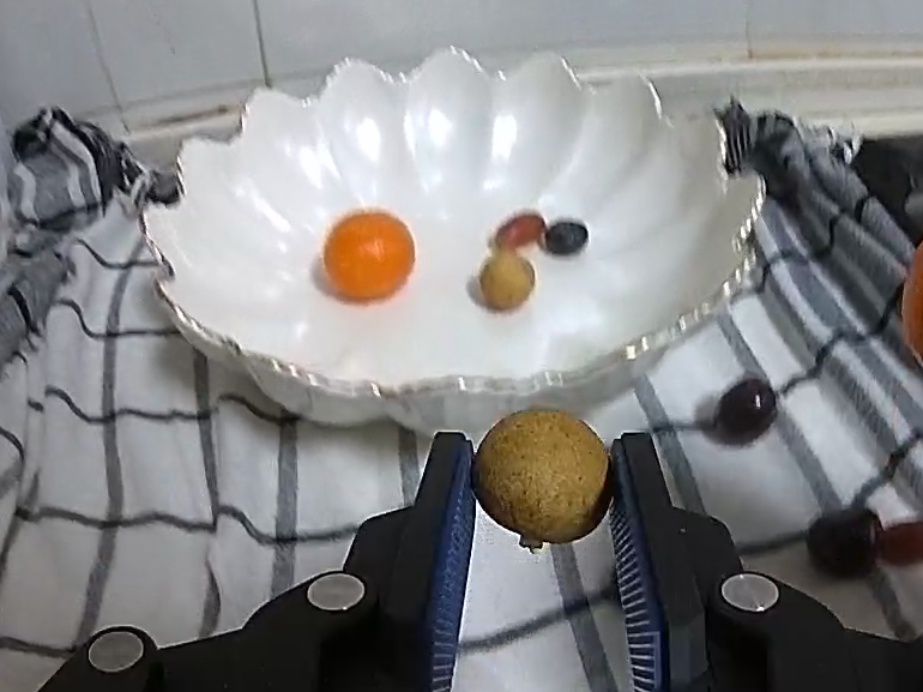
Would a ruler show the small round tan-brown fruit @ 538,459 as wider than 0.05 meters? Return a boolean. False
Tell me how far it is between the white scalloped bowl @ 452,146 and the small round tan-brown fruit @ 538,459. (in meters) Approx. 0.349 meters
